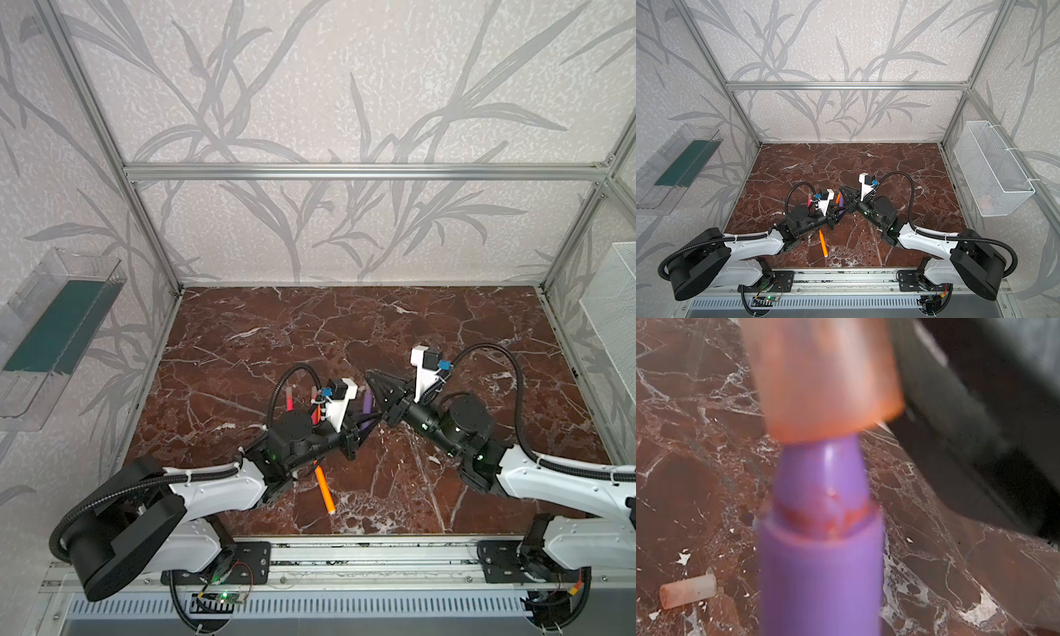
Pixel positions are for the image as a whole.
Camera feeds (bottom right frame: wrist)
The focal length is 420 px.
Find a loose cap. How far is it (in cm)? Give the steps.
Position in the image: (688, 589)
Opposite edges: (659, 598), (716, 584)
Size in pixels = √((716 - 659)² + (598 - 584)²) = 59 px
True size ≈ 3.8 cm
Depth = focal length · true size / size in pixels = 420 · 3.8 / 59 = 27.1 cm
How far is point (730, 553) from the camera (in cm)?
34.4
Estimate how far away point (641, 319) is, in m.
0.59
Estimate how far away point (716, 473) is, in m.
0.41
